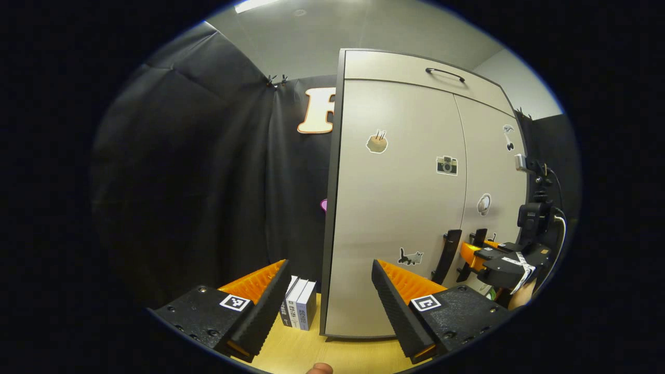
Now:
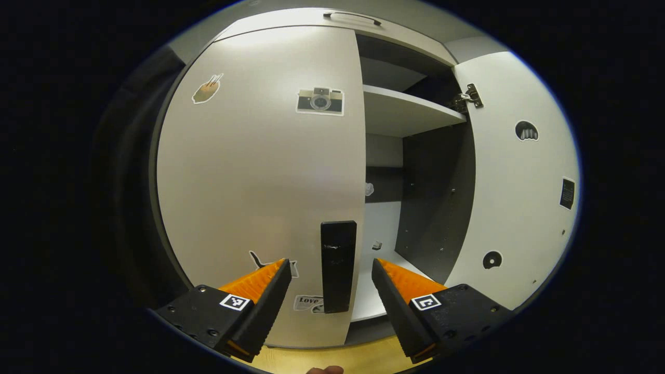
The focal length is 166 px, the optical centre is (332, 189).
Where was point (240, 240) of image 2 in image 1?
[398, 241]
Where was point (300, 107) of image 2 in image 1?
[438, 169]
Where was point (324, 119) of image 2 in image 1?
[449, 177]
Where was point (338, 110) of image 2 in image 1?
[455, 172]
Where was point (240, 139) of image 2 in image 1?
[409, 185]
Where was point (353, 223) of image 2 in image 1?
[460, 231]
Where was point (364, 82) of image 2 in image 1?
hidden
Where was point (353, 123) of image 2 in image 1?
[460, 179]
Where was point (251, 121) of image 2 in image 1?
[415, 174]
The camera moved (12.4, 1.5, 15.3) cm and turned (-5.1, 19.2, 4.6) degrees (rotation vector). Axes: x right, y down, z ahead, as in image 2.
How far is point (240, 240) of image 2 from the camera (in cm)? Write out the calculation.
Match in image 1: (398, 241)
Lens distortion: too large to triangulate
Depth ≈ 14.7 cm
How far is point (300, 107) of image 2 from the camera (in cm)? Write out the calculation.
Match in image 1: (438, 169)
Lens distortion: too large to triangulate
Depth ≈ 14.2 cm
